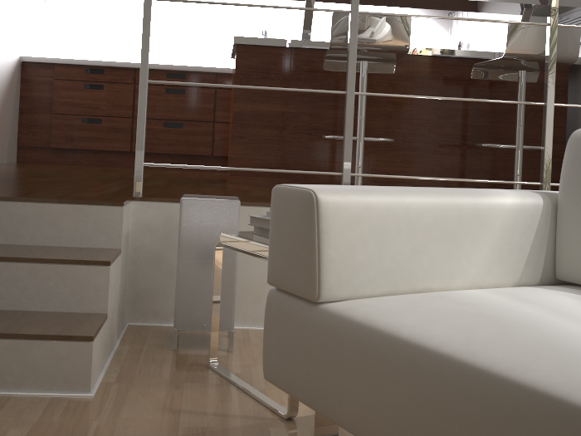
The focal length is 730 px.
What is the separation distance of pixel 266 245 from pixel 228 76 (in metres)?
3.81

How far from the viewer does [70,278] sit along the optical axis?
2.09 metres

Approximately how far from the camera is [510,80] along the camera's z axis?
378 centimetres

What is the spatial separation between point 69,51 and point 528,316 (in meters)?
5.48

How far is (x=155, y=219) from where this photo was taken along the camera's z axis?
2597mm

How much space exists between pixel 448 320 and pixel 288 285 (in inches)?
13.3

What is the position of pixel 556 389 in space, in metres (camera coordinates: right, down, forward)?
(0.31, 0.20, 0.90)

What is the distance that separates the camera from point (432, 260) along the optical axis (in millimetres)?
1443

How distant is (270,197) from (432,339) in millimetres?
1905

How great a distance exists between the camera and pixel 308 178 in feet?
12.9

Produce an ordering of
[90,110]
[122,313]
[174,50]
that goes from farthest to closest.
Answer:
[174,50]
[90,110]
[122,313]

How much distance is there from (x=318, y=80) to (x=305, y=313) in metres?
2.70

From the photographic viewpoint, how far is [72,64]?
5.37 metres

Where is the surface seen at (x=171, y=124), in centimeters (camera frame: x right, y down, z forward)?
(-91, -71, 549)

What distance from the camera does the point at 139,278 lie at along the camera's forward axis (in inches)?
103

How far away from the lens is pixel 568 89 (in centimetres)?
419

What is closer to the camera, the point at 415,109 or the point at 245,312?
the point at 245,312

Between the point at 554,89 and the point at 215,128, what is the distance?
321 centimetres

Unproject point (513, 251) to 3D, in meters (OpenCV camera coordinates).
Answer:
(0.47, 0.07, 1.56)

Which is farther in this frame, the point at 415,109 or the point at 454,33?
the point at 454,33

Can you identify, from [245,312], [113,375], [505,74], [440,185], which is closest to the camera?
[113,375]

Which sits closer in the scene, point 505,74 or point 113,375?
point 113,375

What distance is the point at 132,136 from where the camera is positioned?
548 centimetres
